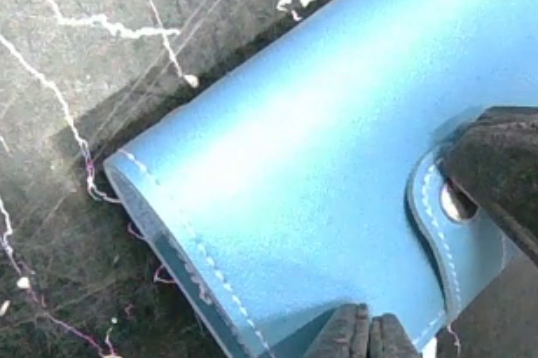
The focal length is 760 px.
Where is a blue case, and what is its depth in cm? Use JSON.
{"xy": [280, 180], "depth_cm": 13.2}
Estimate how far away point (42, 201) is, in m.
0.132
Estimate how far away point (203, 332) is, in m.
0.159
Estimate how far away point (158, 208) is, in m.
0.121
